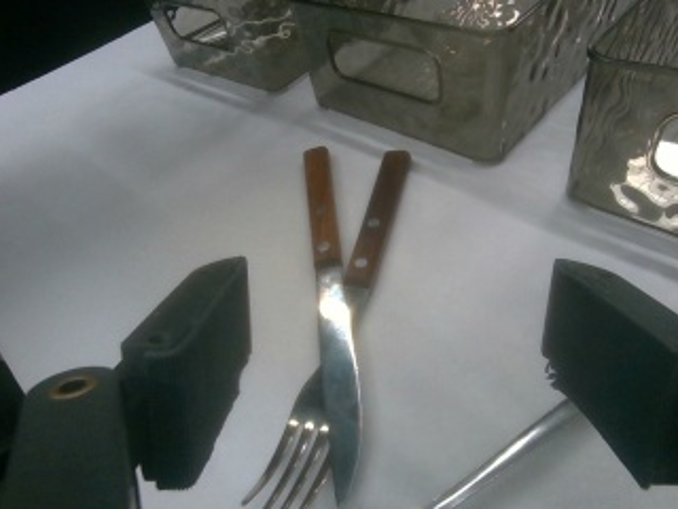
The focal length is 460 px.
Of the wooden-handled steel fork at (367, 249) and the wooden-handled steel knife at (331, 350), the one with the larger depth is the wooden-handled steel fork.
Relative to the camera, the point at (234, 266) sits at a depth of 9.3 centimeters.
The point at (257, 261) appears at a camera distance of 24.8 centimeters.
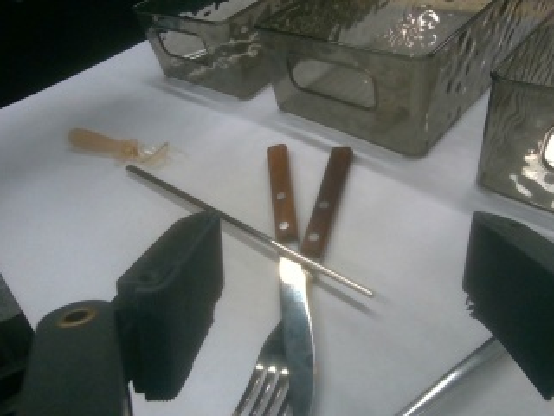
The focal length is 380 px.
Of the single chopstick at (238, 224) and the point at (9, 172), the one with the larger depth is the point at (9, 172).
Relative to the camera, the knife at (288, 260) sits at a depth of 22.0 centimeters.
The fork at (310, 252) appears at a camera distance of 21.8 centimeters.
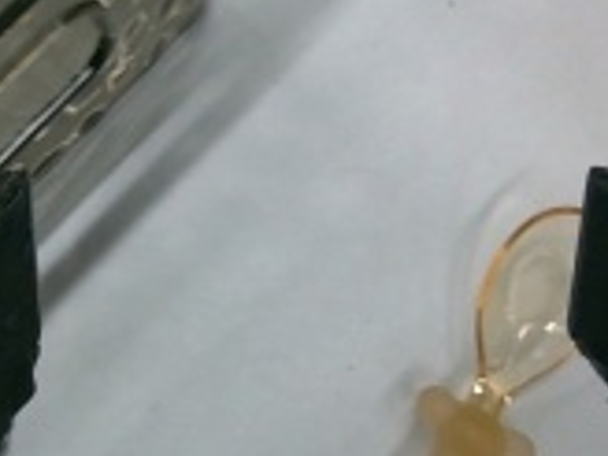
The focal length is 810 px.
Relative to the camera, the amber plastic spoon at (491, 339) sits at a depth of 19.6 centimeters.
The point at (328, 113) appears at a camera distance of 20.1 centimeters.
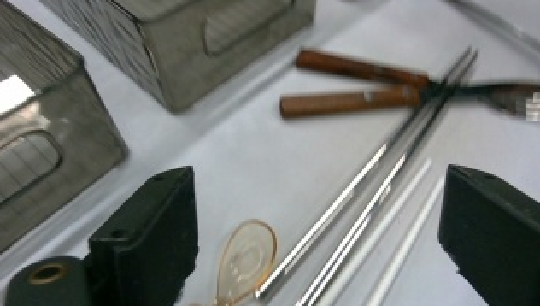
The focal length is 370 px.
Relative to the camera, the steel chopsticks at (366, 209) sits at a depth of 21.8 centimeters.
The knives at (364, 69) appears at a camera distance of 27.2 centimeters.
